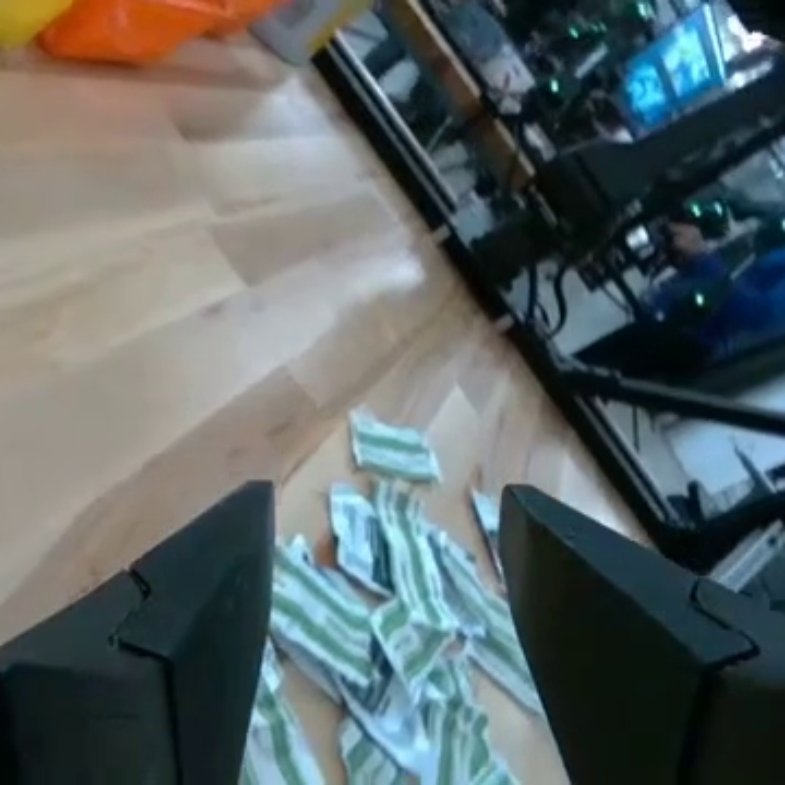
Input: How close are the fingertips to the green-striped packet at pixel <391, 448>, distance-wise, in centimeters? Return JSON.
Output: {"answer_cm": 29.2}
